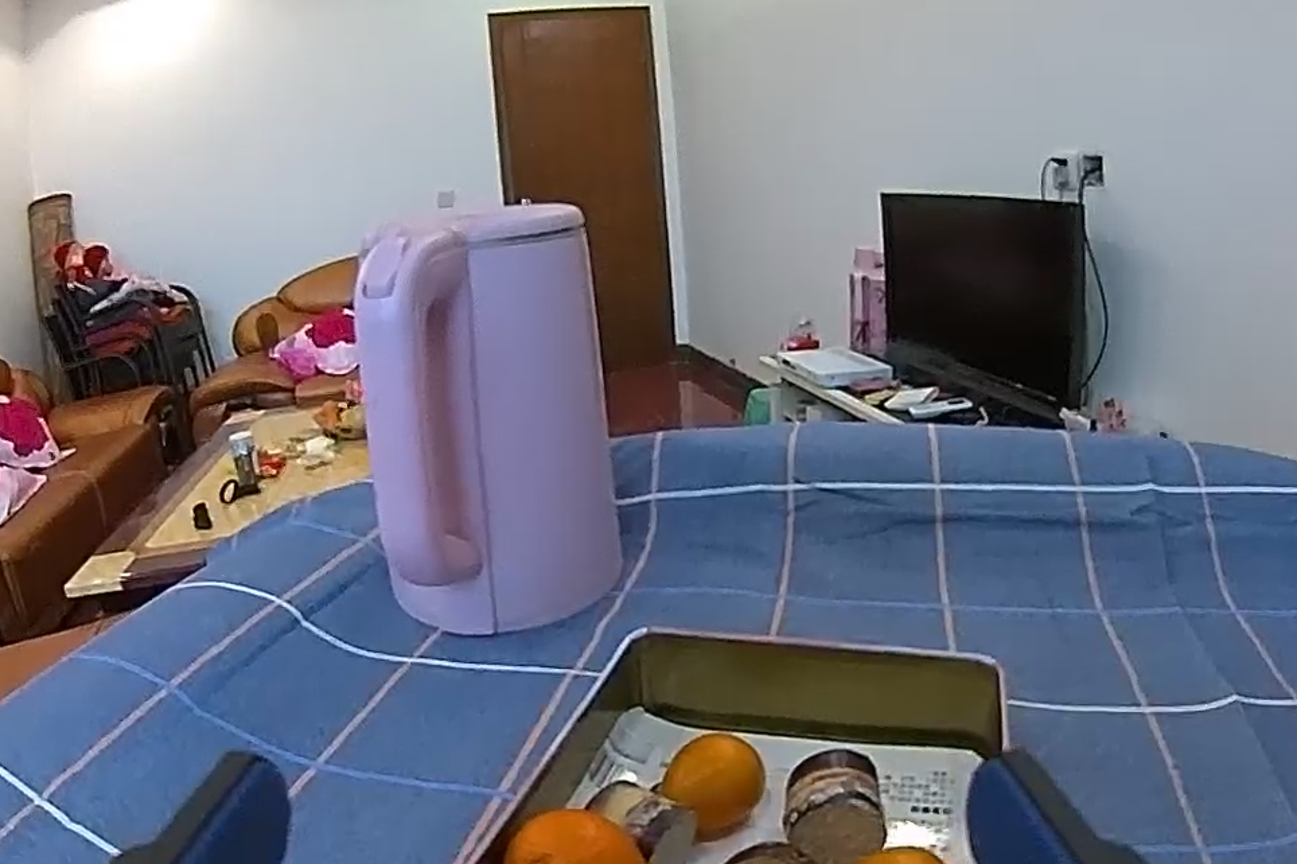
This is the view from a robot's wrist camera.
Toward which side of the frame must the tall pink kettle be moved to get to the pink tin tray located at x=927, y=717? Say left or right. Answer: right
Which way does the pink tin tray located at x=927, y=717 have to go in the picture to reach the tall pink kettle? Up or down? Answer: up
